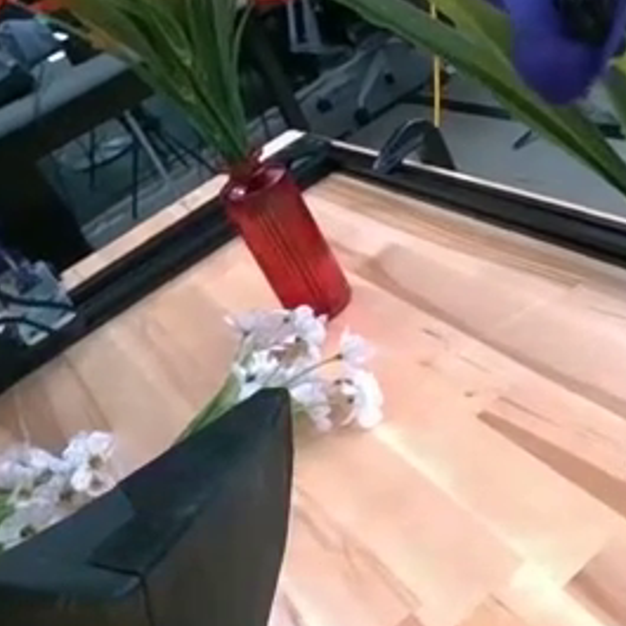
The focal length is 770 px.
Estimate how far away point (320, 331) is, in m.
0.53
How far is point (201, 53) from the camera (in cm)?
46.3
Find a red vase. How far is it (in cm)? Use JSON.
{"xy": [272, 220], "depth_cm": 52.4}
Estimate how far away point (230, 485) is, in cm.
7.4
